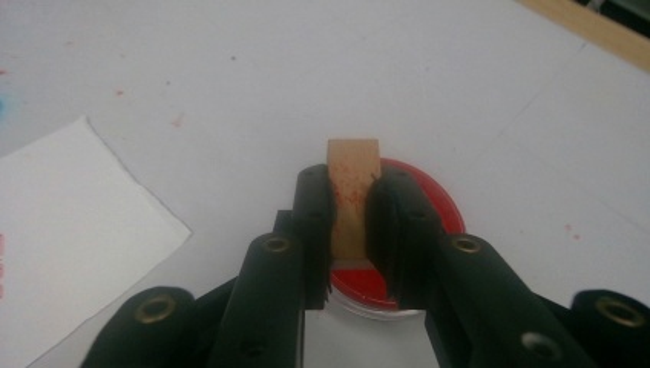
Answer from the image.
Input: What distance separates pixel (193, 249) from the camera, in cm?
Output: 15.7
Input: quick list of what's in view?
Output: gripper, wooden block, red round dish, white paper
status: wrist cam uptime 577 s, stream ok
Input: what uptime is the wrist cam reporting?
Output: The wrist cam reports an uptime of 577 s.
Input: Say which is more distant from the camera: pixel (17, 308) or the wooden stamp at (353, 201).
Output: pixel (17, 308)
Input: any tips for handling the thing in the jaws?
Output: Keep a steady grip on its sides and lift it straight up so it doesn't smear red on the table.
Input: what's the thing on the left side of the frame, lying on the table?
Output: a sheet of white paper
